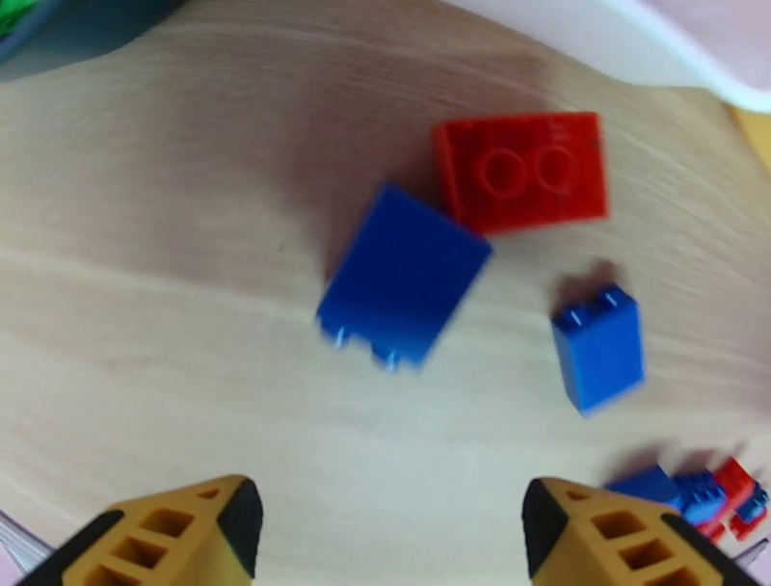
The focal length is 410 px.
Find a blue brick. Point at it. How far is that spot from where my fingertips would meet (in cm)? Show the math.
Where the fingertips would meet: at (398, 500), depth: about 9.0 cm
Blue brick: at (411, 265), depth: about 9.8 cm
Forward = object depth - fingertip depth = 9.8 - 9.0 = 0.8 cm
Right of the fingertips: about 0.3 cm
Down from the fingertips: about -5.7 cm
Straight-line distance = sqrt(forward^2 + right^2 + down^2) = sqrt(0.8^2 + 0.3^2 + (-5.7)^2) = 5.8 cm
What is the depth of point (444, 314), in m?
0.10
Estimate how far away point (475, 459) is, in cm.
16.0
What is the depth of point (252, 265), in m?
0.13
